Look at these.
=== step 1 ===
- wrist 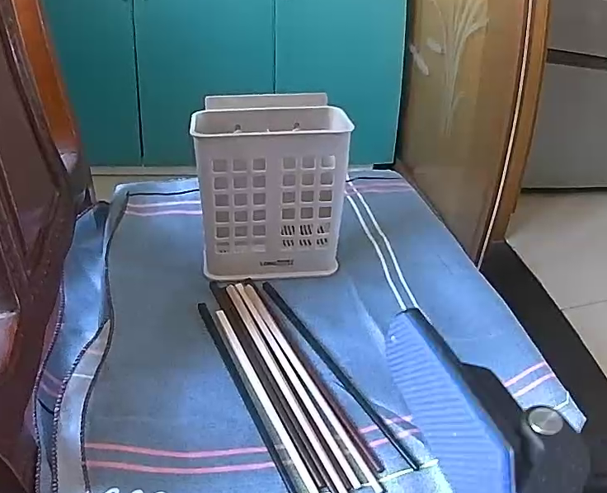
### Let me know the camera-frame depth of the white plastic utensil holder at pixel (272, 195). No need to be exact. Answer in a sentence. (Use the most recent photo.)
Seen from the camera, the white plastic utensil holder at pixel (272, 195) lies at a depth of 44 centimetres.

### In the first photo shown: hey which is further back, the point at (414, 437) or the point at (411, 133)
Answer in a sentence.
Checking the point at (414, 437) against the point at (411, 133), the farther from the camera turns out to be the point at (411, 133).

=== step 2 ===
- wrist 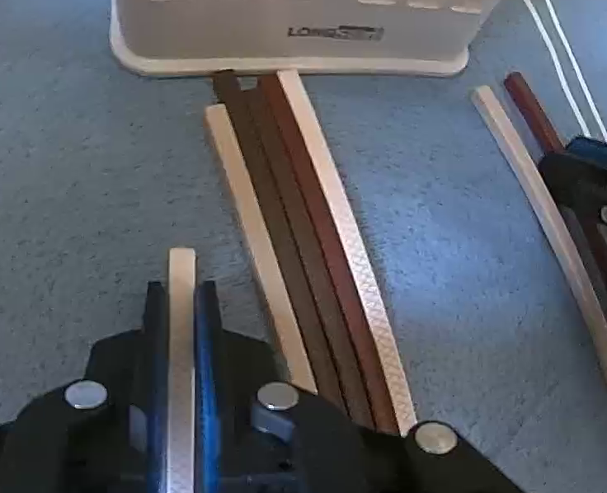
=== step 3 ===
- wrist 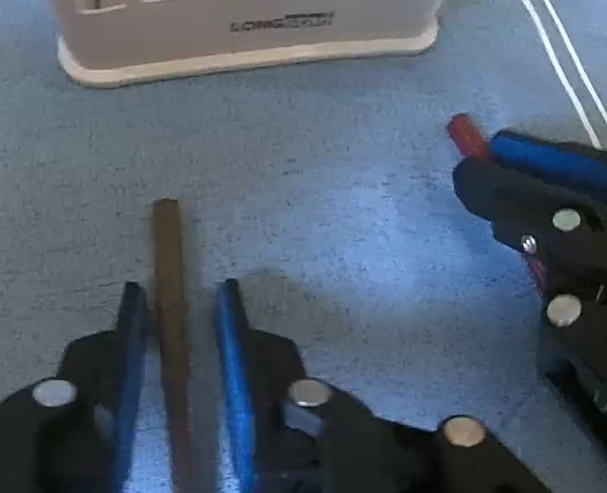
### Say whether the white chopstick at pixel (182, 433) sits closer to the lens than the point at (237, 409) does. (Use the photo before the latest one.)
Nope

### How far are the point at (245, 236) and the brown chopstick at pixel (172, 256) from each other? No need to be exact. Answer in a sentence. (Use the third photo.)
As the crow flies, the point at (245, 236) to the brown chopstick at pixel (172, 256) is 2 centimetres.

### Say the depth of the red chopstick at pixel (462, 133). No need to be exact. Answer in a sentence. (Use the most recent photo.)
The red chopstick at pixel (462, 133) sits 15 centimetres from the camera.

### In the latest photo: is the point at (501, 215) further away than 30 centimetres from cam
Nope

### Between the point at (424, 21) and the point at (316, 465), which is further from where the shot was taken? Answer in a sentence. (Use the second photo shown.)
Ranking the point at (316, 465) and the point at (424, 21) by depth, the farther comes out as the point at (424, 21).

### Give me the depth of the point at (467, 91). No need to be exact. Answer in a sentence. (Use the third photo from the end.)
The point at (467, 91) lies at roughly 116 centimetres from the camera.

